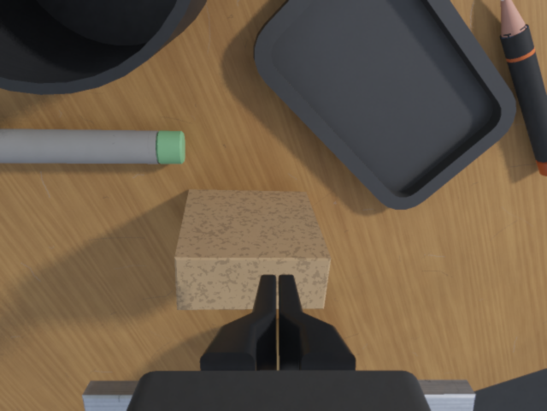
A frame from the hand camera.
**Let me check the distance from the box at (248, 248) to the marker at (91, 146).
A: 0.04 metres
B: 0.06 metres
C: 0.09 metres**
C

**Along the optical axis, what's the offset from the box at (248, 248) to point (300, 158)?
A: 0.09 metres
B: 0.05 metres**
B

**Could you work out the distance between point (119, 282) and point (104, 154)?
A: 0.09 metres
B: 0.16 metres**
A

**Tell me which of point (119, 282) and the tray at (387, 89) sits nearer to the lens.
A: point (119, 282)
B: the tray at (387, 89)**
B

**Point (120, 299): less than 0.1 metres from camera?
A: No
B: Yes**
A

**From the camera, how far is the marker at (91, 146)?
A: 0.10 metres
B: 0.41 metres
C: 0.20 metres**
C

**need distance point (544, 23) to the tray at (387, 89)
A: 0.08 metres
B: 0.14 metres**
A

